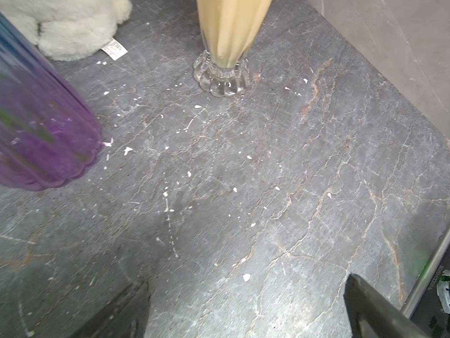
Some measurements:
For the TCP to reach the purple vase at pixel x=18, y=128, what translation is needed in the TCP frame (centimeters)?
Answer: 18.7 left, then 3.7 up, then 10.8 forward
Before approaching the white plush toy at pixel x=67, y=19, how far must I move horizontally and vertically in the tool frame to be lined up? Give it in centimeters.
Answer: 22.8 left, then 12.4 up
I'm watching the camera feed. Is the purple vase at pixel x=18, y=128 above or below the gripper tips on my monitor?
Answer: above
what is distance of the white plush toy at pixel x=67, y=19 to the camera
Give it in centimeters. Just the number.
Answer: 27.0
